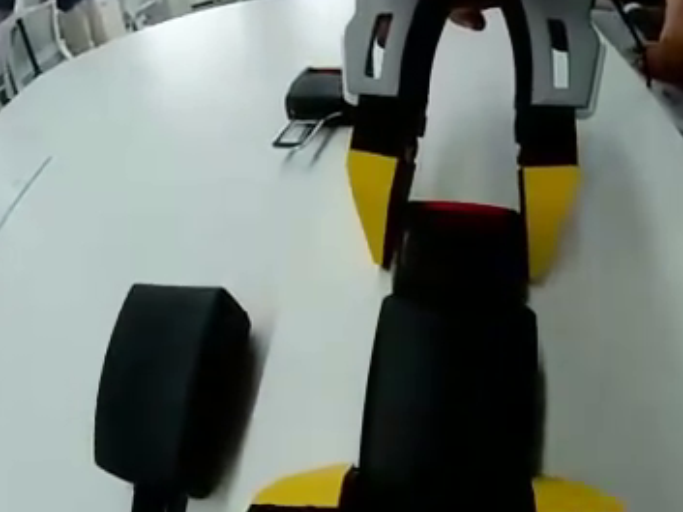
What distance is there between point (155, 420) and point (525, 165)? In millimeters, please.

Roughly 156 mm.

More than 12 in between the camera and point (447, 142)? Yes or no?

No.

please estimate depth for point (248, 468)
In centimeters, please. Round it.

Roughly 13 cm.

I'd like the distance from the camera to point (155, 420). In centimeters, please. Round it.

Roughly 12 cm.

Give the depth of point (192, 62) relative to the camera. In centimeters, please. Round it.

Roughly 41 cm.

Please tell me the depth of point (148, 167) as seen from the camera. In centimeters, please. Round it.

Roughly 27 cm.

